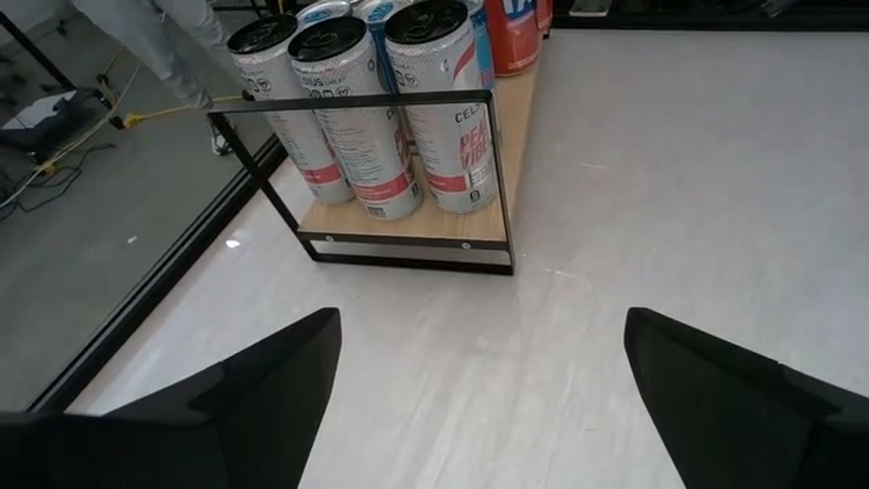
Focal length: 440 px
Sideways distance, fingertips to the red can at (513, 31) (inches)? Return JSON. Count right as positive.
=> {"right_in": 2.5}
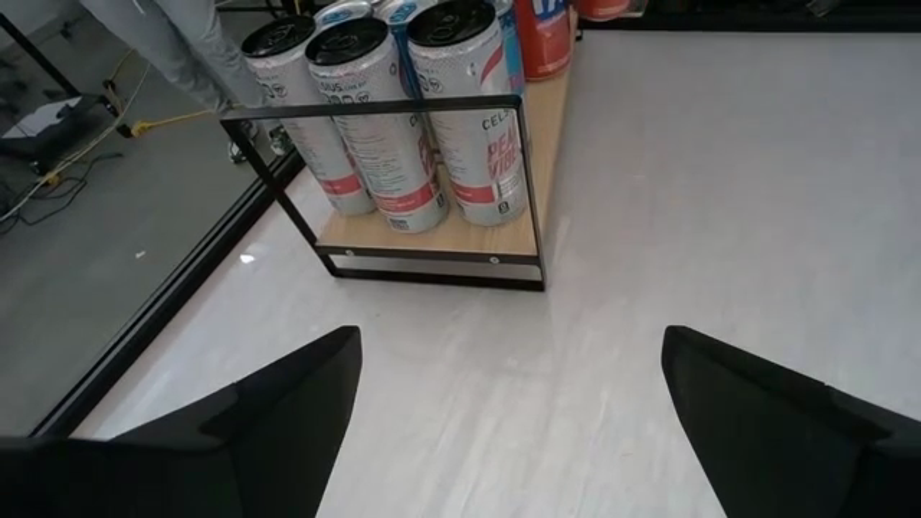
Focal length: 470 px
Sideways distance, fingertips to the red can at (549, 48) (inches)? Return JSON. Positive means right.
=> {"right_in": 2.8}
